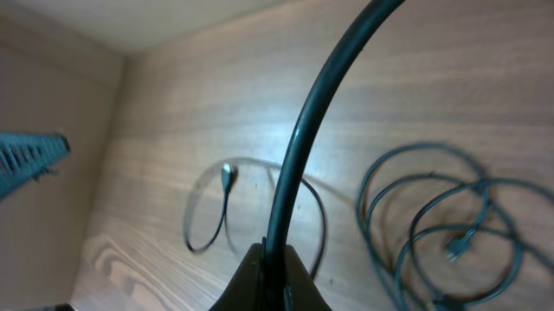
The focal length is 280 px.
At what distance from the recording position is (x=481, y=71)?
0.314 m

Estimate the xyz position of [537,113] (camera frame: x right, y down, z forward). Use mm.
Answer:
(264, -41, 278)

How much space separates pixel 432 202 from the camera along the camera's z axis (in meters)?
0.319

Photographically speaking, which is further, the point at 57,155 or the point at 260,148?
the point at 260,148

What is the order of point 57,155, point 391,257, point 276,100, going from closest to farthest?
point 57,155
point 391,257
point 276,100

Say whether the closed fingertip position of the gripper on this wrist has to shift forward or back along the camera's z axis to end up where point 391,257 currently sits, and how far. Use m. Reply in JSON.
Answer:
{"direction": "forward", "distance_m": 0.239}

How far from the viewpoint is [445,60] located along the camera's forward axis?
1.108ft

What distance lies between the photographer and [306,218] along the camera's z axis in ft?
1.348

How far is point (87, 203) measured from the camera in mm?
847

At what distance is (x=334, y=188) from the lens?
39.3cm

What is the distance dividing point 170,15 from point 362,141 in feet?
1.773

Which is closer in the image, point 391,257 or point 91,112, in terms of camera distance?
point 391,257

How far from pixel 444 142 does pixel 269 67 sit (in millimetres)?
314

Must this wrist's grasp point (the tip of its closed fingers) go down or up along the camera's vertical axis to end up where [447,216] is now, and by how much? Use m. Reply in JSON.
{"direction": "down", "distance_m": 0.033}

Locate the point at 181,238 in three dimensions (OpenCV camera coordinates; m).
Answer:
(-0.189, 0.172, 0.571)

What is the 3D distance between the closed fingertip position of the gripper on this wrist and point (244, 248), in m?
0.397

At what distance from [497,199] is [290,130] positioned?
279 millimetres

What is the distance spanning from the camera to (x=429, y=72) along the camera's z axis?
34.6 centimetres

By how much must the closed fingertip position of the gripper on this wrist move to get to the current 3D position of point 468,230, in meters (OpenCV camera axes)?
(0.206, 0.045, 0.200)

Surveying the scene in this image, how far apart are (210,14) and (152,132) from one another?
322mm

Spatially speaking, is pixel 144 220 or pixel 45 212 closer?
pixel 144 220

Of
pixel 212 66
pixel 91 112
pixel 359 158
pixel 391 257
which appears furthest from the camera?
pixel 91 112

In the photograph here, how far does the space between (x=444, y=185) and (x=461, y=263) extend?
0.083 meters

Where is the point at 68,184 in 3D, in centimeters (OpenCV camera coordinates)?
(-59.3, 8.5, 80.4)

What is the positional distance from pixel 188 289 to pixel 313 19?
1.777 ft

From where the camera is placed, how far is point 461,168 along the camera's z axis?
0.308 m

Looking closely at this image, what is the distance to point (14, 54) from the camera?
2.276 feet
